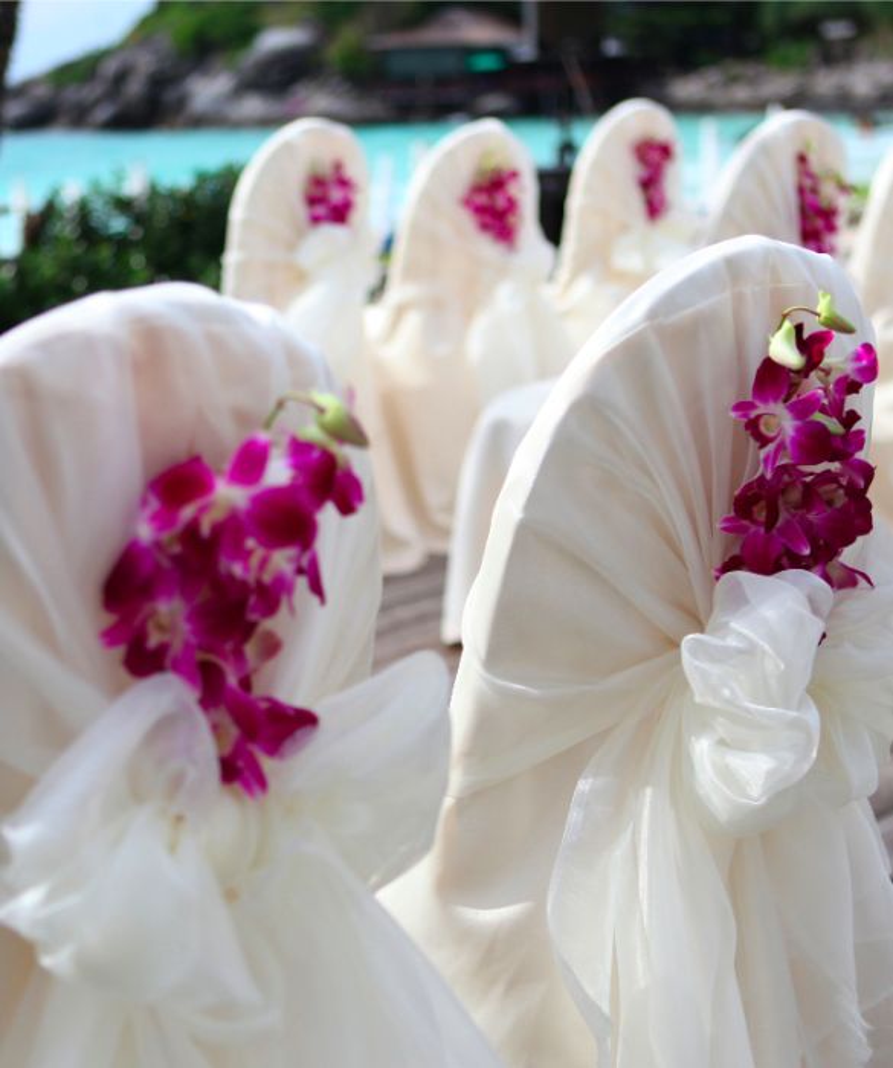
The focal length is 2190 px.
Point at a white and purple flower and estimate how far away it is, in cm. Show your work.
Pixel: (803, 455)
Edges: (794, 565), (822, 293)
Span in pixels = sqrt((822 - 794)^2 + (565 - 293)^2) = 273 px
Real span: about 20.2 cm
Distance from the camera = focal length * real span / span in pixels = 2190 * 20.2 / 273 = 162.0 cm
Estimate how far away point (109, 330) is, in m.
1.48
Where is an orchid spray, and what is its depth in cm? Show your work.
Pixel: (232, 575)
Edges: (223, 780), (287, 395)
Span in pixels = sqrt((287 - 223)^2 + (780 - 395)^2) = 390 px
Real span: about 26.0 cm
Distance from the camera = focal length * real span / span in pixels = 2190 * 26.0 / 390 = 146.0 cm
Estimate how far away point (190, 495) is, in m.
1.46
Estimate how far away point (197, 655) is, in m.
1.48
